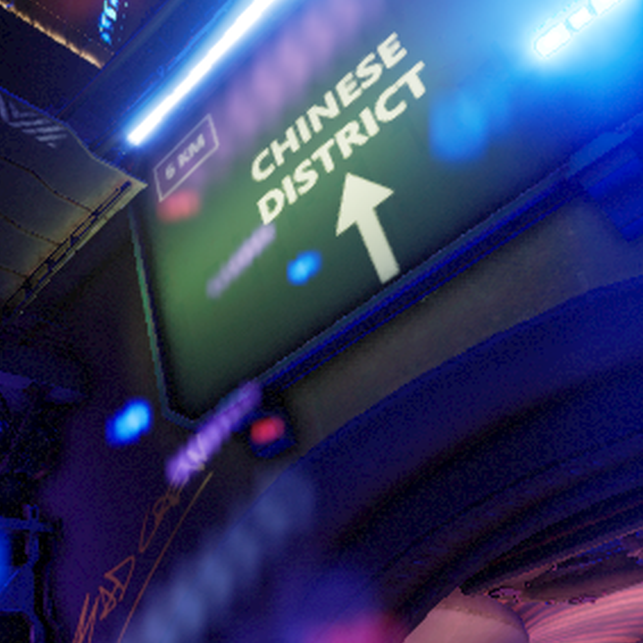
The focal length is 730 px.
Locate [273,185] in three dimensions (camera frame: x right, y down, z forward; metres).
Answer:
(-0.74, -1.95, 10.42)

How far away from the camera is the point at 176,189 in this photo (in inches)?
470

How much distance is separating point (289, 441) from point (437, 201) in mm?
3546

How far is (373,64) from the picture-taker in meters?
9.88

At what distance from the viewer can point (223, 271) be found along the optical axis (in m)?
10.6

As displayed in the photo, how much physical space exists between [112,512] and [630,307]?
8.13 m

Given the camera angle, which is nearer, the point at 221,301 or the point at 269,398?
the point at 269,398

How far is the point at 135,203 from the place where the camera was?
41.1ft

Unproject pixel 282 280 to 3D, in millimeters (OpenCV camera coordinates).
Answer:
(-565, -545, 9732)

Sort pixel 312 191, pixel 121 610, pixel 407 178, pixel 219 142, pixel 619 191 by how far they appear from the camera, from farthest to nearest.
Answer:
pixel 219 142 > pixel 121 610 > pixel 312 191 > pixel 407 178 > pixel 619 191

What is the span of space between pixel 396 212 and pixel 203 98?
496 cm

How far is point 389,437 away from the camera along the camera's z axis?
9.86 metres

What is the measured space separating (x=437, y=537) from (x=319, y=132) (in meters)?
6.11

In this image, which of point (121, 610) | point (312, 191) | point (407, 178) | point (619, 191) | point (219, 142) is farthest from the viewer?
point (219, 142)

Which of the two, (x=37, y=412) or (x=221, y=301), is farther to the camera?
(x=37, y=412)

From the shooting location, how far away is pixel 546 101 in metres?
8.08

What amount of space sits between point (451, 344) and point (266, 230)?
3154mm

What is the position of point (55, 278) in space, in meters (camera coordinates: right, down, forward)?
(-5.45, -0.88, 14.22)

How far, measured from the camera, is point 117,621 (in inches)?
421

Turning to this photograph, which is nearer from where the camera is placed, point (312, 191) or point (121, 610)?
point (312, 191)

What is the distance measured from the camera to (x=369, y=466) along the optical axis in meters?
10.3

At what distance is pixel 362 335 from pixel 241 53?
18.2 feet

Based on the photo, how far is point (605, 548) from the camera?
16.3m
